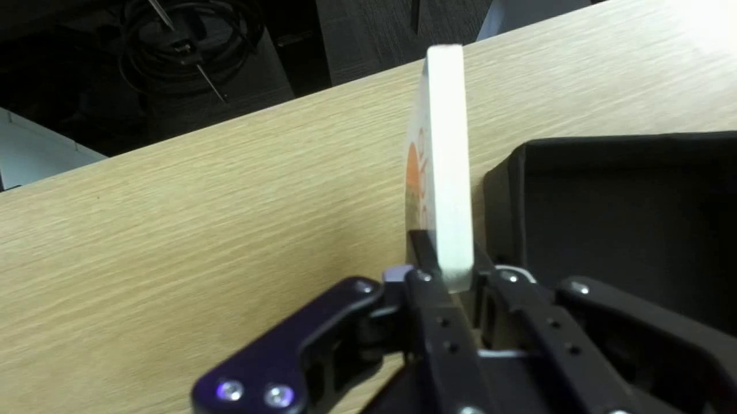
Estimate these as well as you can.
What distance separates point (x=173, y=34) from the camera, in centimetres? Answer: 41.9 cm
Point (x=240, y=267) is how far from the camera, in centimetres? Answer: 28.2 cm
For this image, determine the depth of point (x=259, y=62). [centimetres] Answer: 117.0 cm
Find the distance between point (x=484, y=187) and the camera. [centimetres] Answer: 27.8 cm
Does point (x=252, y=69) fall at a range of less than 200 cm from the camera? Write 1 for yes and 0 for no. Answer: 1
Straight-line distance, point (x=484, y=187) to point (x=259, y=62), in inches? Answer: 41.1 in
